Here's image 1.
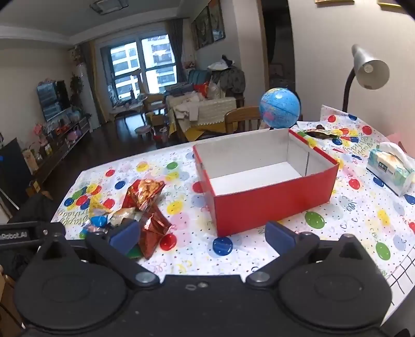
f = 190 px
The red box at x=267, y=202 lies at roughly 13.0 in from the camera.
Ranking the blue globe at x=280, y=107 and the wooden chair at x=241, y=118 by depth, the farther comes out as the wooden chair.
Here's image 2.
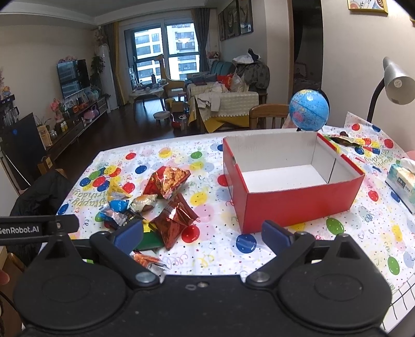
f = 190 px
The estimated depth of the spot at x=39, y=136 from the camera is 66.4 in.
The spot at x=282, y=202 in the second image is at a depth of 12.1 in.
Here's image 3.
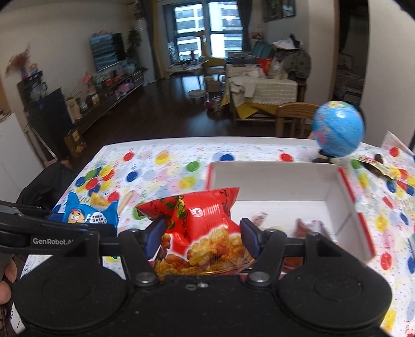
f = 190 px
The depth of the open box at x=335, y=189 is 13.7 in.
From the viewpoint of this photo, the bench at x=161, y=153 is 23.7 in away.
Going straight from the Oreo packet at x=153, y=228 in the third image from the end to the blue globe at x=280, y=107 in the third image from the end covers 18.7 in.
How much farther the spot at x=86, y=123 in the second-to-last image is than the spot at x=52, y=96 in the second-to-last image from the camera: 29.2 in.
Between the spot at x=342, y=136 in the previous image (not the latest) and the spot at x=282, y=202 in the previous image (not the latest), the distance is 22.9 in.
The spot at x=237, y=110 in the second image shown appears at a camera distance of 80.6 in.
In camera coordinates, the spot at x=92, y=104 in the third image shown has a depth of 99.1 in.
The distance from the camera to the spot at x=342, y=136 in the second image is 24.9 in.
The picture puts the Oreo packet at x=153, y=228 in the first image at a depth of 13.5 in.
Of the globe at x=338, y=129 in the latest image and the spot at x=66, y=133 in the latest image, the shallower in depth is the globe at x=338, y=129 in the latest image.
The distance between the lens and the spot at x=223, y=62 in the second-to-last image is 129.8 in.
